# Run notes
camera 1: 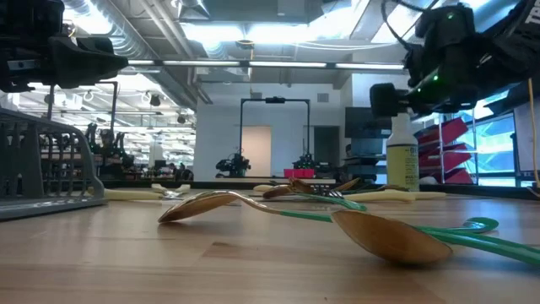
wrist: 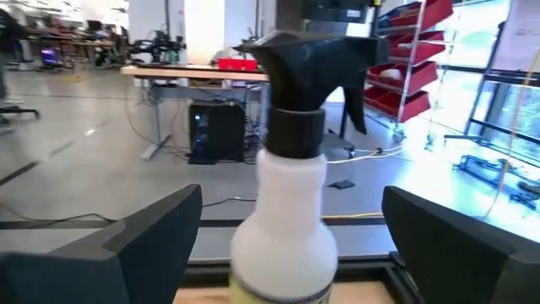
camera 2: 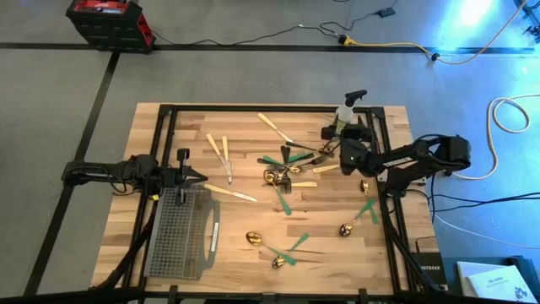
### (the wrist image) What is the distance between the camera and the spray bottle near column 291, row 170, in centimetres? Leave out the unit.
16

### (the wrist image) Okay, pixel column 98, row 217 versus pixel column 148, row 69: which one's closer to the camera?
pixel column 98, row 217

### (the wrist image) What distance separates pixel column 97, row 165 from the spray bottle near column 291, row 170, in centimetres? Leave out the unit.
243

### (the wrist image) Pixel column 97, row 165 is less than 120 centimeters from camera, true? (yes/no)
no

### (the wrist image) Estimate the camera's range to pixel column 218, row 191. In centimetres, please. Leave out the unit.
196

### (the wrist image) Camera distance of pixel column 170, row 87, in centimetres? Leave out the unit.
241

